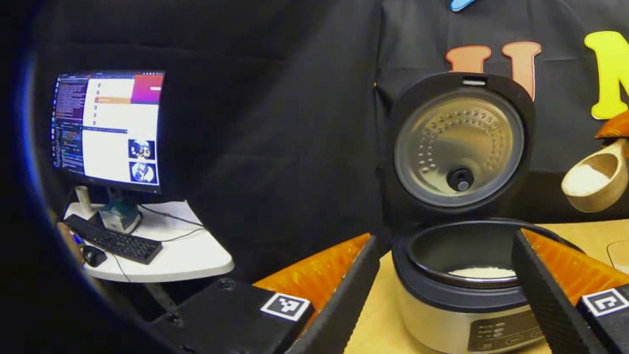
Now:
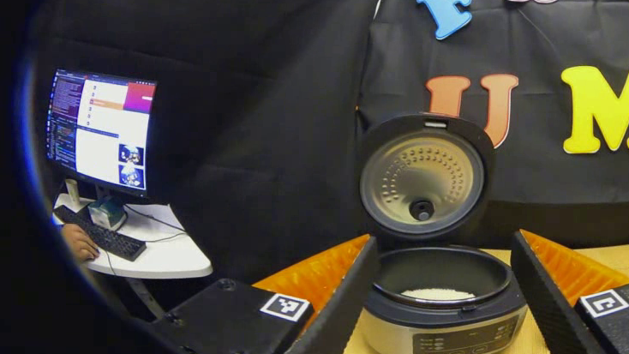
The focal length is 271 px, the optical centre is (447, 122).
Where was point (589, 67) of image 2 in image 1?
[611, 32]
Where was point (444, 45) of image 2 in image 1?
[461, 16]
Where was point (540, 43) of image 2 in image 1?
[560, 10]
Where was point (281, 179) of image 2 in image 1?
[301, 163]
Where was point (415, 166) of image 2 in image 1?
[452, 131]
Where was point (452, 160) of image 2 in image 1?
[491, 122]
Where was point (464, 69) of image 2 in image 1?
[483, 38]
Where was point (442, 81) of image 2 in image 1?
[462, 52]
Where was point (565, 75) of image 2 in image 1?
[588, 41]
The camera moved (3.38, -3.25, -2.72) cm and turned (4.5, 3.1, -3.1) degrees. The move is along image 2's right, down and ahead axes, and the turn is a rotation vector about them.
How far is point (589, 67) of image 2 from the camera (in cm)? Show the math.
Match in image 1: (611, 32)
Lens distortion: too large to triangulate
Estimated depth ≈ 75.8 cm
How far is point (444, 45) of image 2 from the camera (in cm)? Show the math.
Match in image 1: (461, 16)
Lens distortion: too large to triangulate
Estimated depth ≈ 102.5 cm
